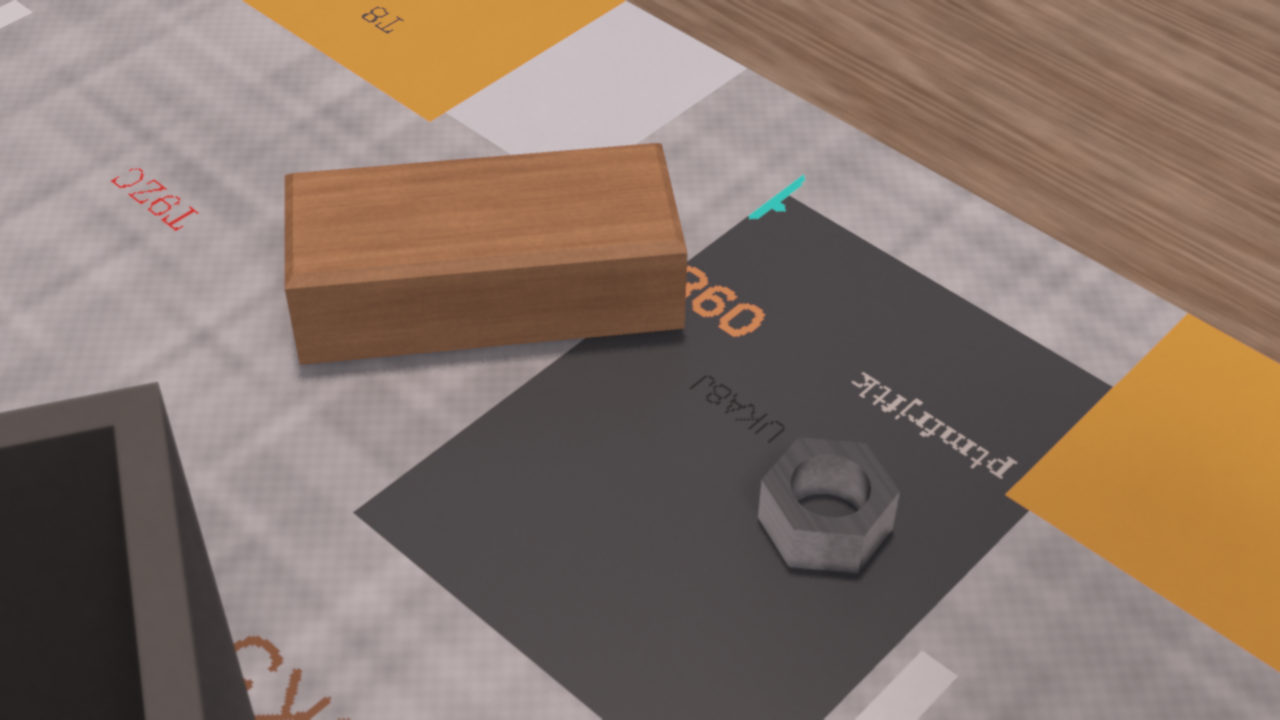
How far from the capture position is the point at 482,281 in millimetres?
245

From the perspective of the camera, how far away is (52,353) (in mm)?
256

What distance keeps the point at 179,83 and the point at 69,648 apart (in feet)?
0.512

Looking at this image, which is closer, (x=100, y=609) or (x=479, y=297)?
(x=100, y=609)

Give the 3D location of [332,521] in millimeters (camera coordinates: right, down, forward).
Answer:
(-42, 22, 234)

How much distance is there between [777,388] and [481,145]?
73 mm

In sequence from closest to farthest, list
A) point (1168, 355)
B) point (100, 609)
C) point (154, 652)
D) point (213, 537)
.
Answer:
point (154, 652)
point (100, 609)
point (213, 537)
point (1168, 355)

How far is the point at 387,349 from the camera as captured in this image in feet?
0.829

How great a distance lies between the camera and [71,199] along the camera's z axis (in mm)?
279

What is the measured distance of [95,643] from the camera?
168mm

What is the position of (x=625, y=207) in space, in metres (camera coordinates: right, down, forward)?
(-0.002, -0.022, 0.251)

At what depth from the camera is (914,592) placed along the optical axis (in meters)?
0.227

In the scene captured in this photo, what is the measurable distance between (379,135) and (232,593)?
0.096 meters

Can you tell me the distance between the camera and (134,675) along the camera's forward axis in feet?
0.567

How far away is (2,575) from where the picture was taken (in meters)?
0.157

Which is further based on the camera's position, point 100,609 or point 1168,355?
point 1168,355
